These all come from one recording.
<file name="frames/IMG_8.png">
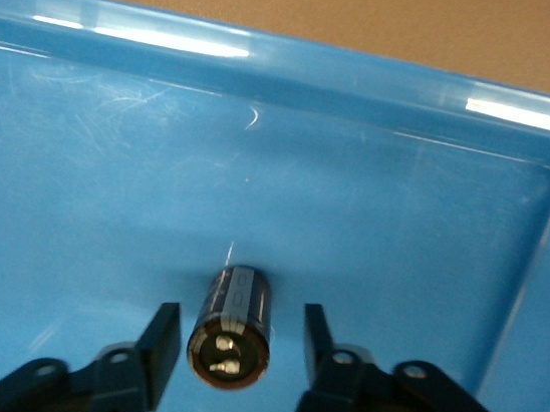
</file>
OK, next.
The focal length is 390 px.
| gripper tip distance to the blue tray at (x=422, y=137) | 11.5 centimetres. |
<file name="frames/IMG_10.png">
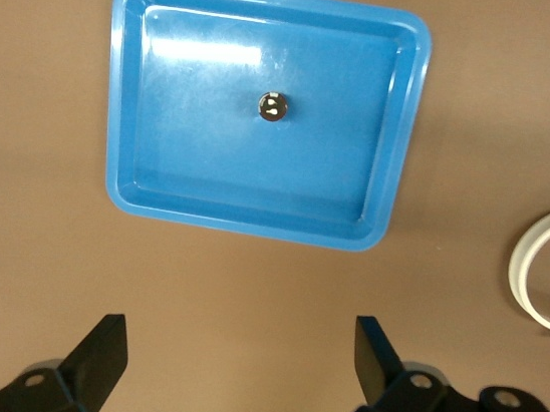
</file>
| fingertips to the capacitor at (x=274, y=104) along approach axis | 25.0 centimetres. |
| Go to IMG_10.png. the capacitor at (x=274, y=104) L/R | Right. |
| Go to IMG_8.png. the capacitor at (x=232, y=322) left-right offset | 0.1 centimetres to the left. |
